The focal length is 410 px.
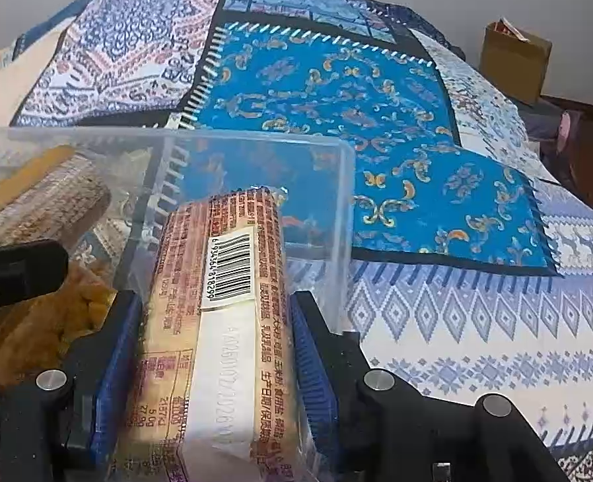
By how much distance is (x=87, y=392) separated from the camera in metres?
0.07

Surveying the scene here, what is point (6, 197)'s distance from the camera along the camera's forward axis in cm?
12.0

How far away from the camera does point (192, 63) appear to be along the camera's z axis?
0.33 metres

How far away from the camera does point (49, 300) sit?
14.4 centimetres

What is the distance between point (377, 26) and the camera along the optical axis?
42.1cm

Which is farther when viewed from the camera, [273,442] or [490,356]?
[490,356]

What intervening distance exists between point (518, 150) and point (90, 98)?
1.337 ft

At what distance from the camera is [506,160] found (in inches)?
13.16

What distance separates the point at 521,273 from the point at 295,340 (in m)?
0.19

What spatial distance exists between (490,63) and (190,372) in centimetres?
119.8

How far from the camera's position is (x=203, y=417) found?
8.1 centimetres

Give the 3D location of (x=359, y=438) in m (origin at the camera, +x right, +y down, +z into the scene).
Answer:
(0.013, 0.037, 0.070)

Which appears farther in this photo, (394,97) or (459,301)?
(394,97)

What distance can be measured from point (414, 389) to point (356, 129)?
0.23 meters

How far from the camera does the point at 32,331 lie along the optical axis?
13.3 cm

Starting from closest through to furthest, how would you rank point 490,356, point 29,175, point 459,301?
point 29,175 → point 490,356 → point 459,301

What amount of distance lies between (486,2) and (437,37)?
2.799 feet

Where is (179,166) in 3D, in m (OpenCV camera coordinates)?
(-0.073, -0.047, 0.249)

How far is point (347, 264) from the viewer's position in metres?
0.14

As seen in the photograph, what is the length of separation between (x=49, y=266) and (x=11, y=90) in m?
0.32

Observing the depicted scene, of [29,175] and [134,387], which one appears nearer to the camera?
[134,387]

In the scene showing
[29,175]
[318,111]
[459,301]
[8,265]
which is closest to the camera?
[8,265]

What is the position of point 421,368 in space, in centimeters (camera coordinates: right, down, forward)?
(6.2, 6.1, 18.6)
